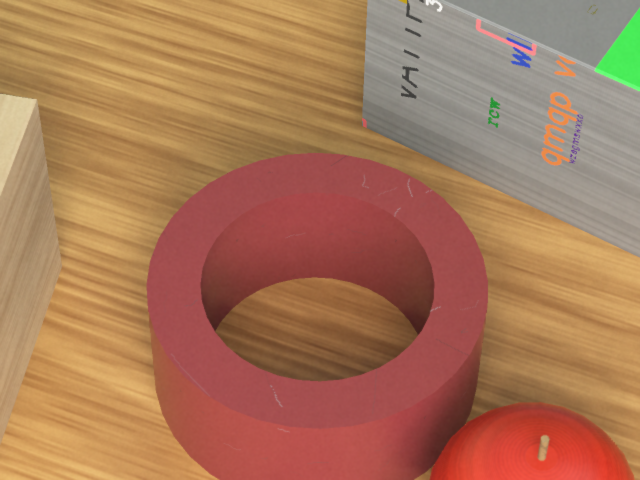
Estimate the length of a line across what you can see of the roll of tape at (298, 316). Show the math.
Real size ≈ 10.8 cm
Edges: (149, 316), (485, 316)
Apparent size = 485 − 149 = 336 px
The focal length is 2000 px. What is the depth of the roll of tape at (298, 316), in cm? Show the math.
Distance = focal length × real size ÷ apparent size = 2000 × 10.8 ÷ 336 = 64.3 cm
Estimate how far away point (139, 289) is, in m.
0.705
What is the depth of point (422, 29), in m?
0.694
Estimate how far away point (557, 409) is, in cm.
61.4
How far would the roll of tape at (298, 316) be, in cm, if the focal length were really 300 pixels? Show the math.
Distance = focal length × real size ÷ apparent size = 300 × 10.8 ÷ 336 = 9.6 cm
